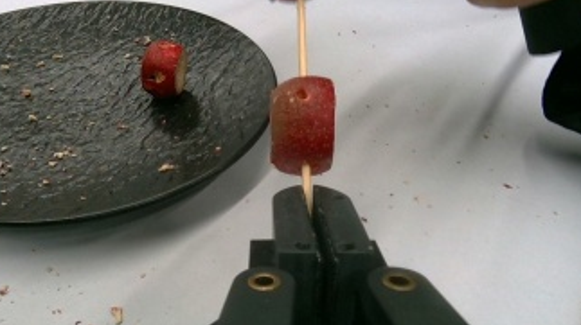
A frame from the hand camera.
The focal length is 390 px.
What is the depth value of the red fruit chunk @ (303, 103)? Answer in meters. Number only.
0.096
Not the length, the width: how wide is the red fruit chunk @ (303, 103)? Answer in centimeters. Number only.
1.6
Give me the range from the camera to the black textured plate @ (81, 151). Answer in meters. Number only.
0.191
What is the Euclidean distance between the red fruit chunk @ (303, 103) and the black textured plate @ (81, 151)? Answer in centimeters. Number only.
13.8
